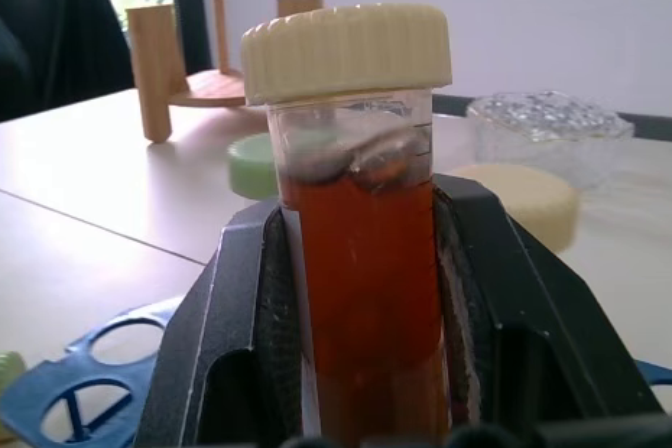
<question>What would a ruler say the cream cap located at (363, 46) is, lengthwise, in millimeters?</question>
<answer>29 mm</answer>
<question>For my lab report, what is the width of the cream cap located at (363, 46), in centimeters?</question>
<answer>1.1 cm</answer>
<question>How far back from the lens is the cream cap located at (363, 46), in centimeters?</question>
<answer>7.6 cm</answer>
